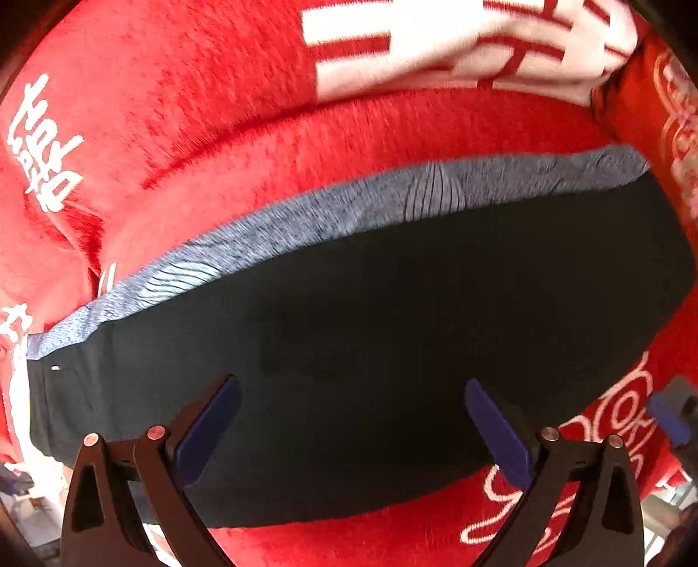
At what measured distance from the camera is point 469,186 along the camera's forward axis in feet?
0.457

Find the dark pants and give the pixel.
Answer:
(393, 314)

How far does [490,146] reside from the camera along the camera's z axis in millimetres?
163

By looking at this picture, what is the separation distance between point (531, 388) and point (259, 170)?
0.767ft

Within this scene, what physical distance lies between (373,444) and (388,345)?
0.173ft

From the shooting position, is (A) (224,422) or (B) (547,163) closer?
(A) (224,422)

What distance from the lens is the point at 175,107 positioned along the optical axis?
0.391 feet

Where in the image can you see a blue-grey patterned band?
[349, 205]

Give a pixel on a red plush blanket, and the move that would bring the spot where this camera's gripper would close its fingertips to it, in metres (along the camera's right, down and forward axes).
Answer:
[175, 109], offset (-0.121, -0.166, -0.010)

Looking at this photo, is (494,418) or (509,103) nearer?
(494,418)

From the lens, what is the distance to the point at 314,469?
123 millimetres

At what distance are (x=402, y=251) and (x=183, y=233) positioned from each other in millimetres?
176

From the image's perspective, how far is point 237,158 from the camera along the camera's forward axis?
18.9cm

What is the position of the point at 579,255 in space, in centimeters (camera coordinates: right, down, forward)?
(15.4, -2.9, 13.0)

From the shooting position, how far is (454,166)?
14.0 cm

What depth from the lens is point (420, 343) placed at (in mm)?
130

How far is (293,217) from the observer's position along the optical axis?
0.142 meters

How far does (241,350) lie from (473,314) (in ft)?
0.421

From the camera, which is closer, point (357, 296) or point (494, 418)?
point (494, 418)

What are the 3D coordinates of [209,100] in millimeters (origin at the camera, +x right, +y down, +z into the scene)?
(-96, -135, 126)
